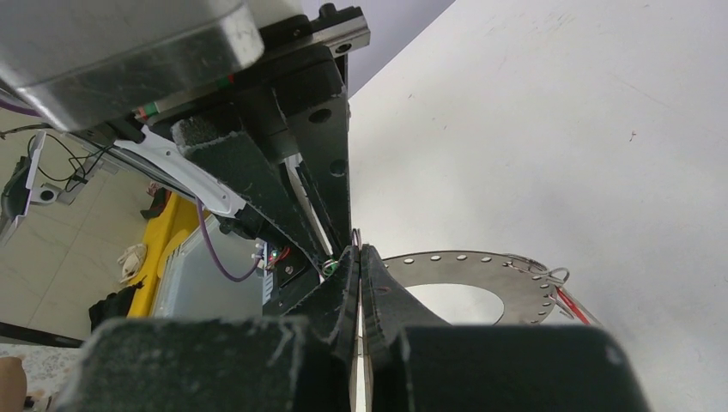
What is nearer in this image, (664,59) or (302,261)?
(664,59)

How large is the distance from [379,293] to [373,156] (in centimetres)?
54.4

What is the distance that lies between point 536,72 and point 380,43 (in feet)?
1.334

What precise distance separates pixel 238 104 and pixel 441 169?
1.351ft

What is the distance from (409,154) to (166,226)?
9.047 ft

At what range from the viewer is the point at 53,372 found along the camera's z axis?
2085 millimetres

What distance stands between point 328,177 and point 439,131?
1.385ft

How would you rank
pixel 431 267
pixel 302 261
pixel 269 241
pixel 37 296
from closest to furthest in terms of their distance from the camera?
1. pixel 431 267
2. pixel 302 261
3. pixel 269 241
4. pixel 37 296

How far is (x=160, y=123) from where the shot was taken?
0.365ft

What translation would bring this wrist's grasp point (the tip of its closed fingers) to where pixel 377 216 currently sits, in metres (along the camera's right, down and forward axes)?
(0.020, -0.007, 0.392)

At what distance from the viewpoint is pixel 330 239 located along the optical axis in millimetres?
178

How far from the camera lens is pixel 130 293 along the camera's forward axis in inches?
97.98

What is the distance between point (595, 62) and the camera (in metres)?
0.419

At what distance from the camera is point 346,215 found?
0.567ft

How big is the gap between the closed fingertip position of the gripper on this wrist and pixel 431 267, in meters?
0.045

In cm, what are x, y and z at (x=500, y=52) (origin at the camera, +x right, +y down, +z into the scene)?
(19.9, -22.9, 53.8)

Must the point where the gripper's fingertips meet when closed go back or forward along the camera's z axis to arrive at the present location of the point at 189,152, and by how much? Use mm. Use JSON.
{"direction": "back", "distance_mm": 36}

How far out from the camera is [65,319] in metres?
2.351

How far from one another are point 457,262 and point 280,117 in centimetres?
10.6

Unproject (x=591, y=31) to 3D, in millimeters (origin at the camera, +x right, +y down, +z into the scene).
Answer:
(275, -216, 445)

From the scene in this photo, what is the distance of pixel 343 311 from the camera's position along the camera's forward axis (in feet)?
0.270

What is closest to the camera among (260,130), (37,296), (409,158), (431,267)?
(260,130)

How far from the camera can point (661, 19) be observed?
389mm

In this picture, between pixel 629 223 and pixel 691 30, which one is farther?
pixel 691 30

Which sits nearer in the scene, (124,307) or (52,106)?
(52,106)

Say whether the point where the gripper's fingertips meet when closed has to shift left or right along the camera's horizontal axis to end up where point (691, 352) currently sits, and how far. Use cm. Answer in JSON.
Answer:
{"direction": "right", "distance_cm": 22.4}

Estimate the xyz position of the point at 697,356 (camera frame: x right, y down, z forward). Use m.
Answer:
(0.223, 0.099, 0.247)
